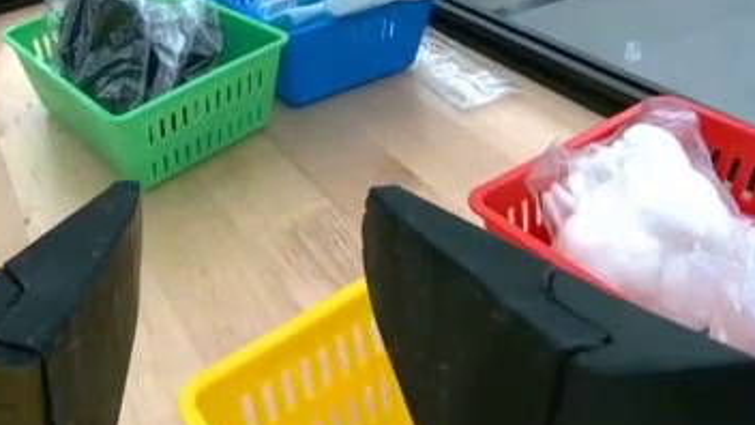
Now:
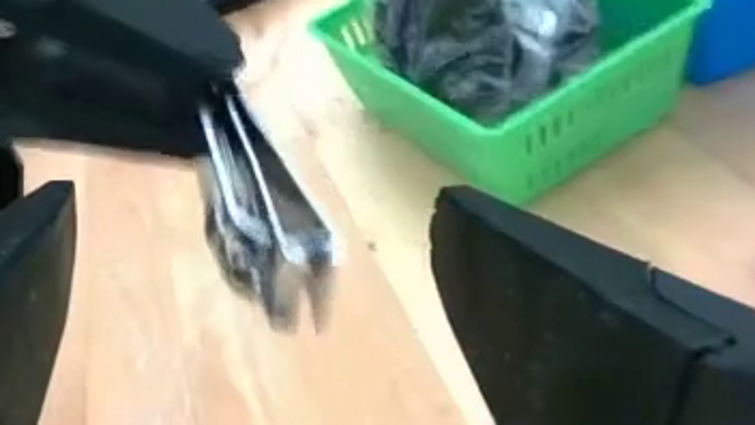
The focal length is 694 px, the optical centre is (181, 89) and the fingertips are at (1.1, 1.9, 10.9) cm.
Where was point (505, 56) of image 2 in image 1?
[142, 65]
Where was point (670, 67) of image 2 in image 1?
[263, 87]
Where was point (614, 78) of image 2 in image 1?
[217, 88]
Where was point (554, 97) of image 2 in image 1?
[168, 96]
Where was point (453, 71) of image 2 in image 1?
[105, 76]
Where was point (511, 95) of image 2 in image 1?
[144, 97]
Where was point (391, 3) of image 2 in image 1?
[67, 16]
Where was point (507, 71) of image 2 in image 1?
[143, 77]
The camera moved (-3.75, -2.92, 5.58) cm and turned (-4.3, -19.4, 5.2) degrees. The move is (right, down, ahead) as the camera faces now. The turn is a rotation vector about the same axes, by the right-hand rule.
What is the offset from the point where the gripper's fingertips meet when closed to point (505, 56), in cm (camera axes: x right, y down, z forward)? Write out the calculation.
Match in image 1: (142, 65)
Lens distortion: small
Without the rotation = (142, 65) rotated by (4.3, 19.4, -5.2) degrees = (378, 3)
Disparity in x = 378 − 505 = -127 px
Pixels from centre = 378 − 181 = 197 px
Depth = (focal length × move right − pixels from centre × move ahead) / disparity = (694 × (-3.75) − 197 × 5.58) / (-127) = (-2602.5 − 1099.26) / (-127) = -3701.76 / (-127) = 29.1 cm
Right of the camera = (x − centre x) × depth / focal length = (505 − 181) × 29.1 / 694 = 13.6 cm
Down from the camera = (y − centre y) × depth / focal length = (56 − 89) × 29.1 / 694 = -1.4 cm
From the fingertips = (right, down, depth) − fingertips = (13.6, -1.4, 29.1) − (1.1, 1.9, 10.9) = (12.5, -3.3, 18.2) cm
Would the fingertips close on that exact spot? no
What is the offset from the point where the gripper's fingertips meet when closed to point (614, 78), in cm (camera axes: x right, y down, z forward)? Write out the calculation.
Match in image 1: (217, 88)
Lens distortion: small
Without the rotation = (217, 88) rotated by (4.3, 19.4, -5.2) degrees = (464, 18)
Disparity in x = 464 − 614 = -150 px
Pixels from centre = 464 − 181 = 283 px
Depth = (focal length × move right − pixels from centre × move ahead) / disparity = (694 × (-3.75) − 283 × 5.58) / (-150) = (-2602.5 − 1579.14) / (-150) = -4181.64 / (-150) = 27.9 cm
Right of the camera ≈ 17.6 cm
Down from the camera ≈ -0.4 cm
From the fingertips = (right, down, depth) − fingertips = (17.6, -0.4, 27.9) − (1.1, 1.9, 10.9) = (16.5, -2.3, 17.0) cm
Would the fingertips close on that exact spot? no
